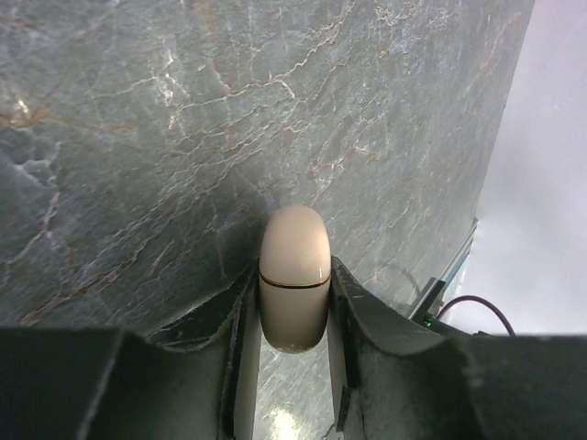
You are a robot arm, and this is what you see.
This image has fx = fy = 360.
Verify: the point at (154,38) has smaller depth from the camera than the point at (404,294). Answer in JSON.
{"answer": true}
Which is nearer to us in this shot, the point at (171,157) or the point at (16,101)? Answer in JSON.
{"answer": "point at (16,101)"}
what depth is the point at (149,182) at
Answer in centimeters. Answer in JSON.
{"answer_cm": 10.0}
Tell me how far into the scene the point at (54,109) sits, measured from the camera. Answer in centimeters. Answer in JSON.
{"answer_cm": 7.6}
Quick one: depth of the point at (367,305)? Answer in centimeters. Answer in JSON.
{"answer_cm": 9.6}
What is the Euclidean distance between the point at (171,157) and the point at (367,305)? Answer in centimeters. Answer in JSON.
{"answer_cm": 6.9}
